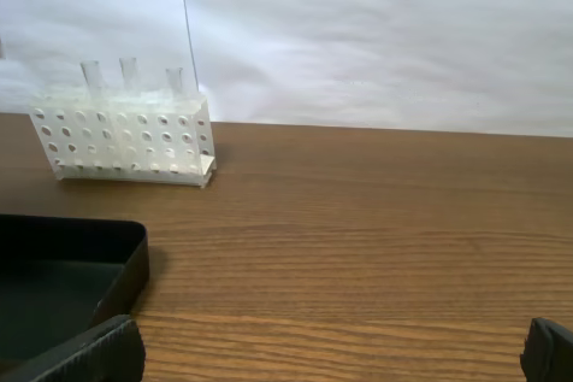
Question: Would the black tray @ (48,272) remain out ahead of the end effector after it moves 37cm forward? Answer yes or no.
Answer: No

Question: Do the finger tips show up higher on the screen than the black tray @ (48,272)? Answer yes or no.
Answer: No

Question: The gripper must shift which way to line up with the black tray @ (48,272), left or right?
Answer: left

